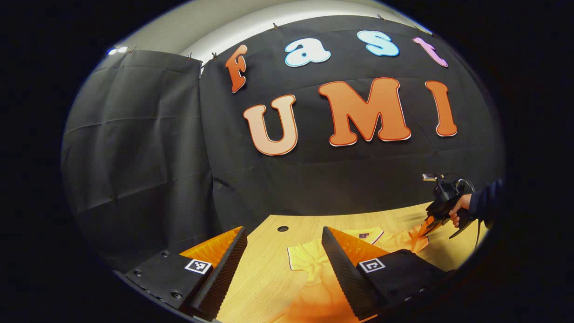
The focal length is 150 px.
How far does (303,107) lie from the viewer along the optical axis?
63.7 cm

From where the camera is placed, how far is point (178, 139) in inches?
29.74

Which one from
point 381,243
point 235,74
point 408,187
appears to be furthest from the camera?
point 235,74

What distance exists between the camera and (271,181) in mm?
785

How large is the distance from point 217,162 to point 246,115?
37.9 centimetres

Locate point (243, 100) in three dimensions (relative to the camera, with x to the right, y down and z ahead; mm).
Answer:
(-249, -408, 777)

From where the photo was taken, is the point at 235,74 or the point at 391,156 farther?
the point at 235,74

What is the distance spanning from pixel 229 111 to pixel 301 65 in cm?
51.3

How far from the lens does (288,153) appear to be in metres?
0.708

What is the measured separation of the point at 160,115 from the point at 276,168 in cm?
86.1

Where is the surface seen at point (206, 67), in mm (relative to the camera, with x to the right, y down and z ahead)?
(-615, -852, 816)

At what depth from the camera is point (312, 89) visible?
1.973ft

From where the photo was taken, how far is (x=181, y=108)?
776 millimetres

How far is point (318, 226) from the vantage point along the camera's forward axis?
2.096 ft

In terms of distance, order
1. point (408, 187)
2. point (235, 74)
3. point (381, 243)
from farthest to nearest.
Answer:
point (235, 74), point (408, 187), point (381, 243)

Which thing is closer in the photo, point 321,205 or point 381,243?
point 381,243

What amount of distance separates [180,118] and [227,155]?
462 millimetres

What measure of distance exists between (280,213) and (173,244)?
2.463 ft

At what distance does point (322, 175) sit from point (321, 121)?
10.99 inches

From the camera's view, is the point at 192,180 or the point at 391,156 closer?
the point at 391,156

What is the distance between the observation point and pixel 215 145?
2.807ft

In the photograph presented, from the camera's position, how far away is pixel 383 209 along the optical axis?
23.72 inches

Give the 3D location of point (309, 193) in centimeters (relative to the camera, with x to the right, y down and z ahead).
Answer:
(11.2, 18.2, 71.9)
